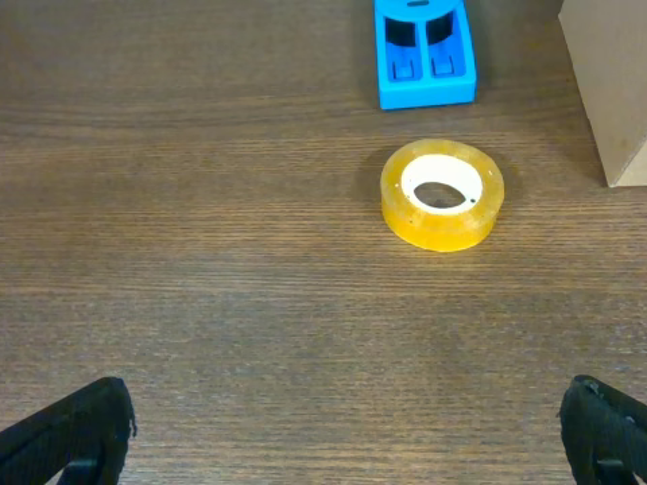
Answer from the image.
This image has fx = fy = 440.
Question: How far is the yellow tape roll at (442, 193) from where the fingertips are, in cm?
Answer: About 14.8cm

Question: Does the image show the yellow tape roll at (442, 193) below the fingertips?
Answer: No

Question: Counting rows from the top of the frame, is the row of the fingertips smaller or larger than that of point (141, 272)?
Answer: Larger

